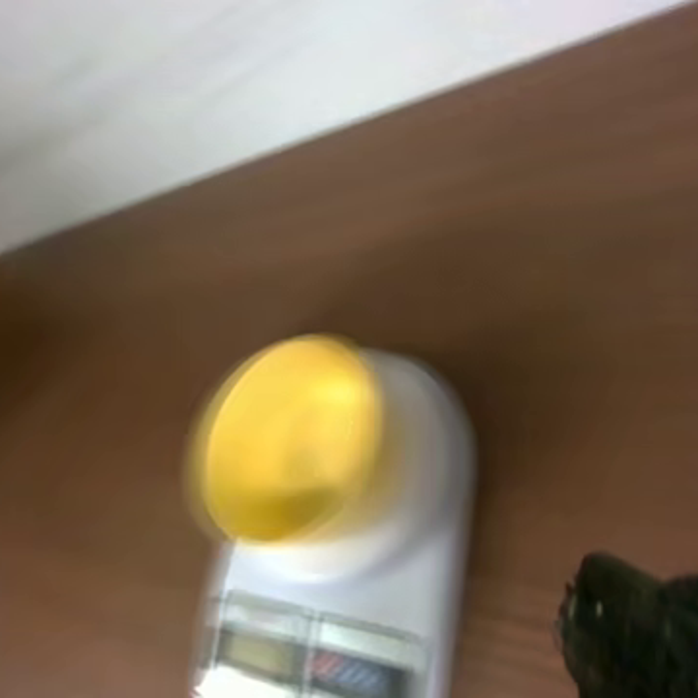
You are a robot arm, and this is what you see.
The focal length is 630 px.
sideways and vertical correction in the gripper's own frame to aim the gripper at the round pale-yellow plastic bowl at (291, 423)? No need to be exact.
The alignment correction needed for the round pale-yellow plastic bowl at (291, 423) in the end effector's frame is 1cm right and 14cm down.
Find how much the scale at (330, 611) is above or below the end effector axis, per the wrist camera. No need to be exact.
In the tool frame, the scale at (330, 611)'s up/down displacement from the approach line is 20cm down.
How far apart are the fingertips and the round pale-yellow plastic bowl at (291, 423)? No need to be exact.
The round pale-yellow plastic bowl at (291, 423) sits 30cm from the gripper's fingertips.
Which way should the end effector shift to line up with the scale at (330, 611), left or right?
The scale at (330, 611) is positioned to the gripper's right.
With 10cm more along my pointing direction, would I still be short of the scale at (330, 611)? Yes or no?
yes
